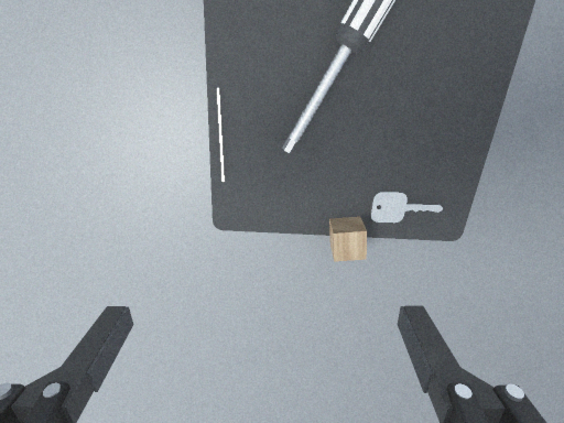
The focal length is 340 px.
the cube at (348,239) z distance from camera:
26.2 centimetres
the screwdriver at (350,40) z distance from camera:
20.8 centimetres
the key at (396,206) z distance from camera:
27.3 centimetres
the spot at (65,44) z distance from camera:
23.1 centimetres
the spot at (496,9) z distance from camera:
21.9 centimetres
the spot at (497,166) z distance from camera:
26.4 centimetres
